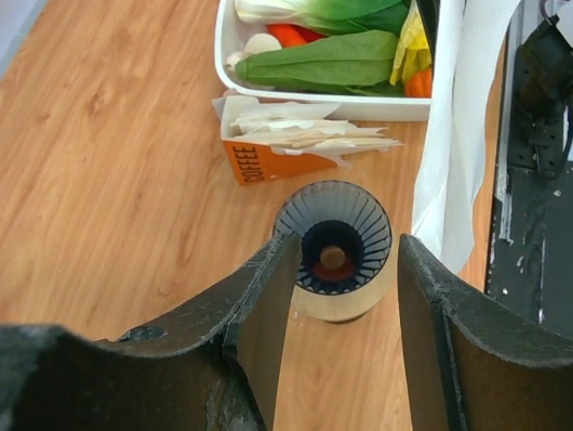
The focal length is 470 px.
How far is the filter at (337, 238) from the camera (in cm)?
38.9
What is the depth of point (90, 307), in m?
0.540
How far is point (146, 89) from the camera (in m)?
0.660
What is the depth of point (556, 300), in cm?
54.6
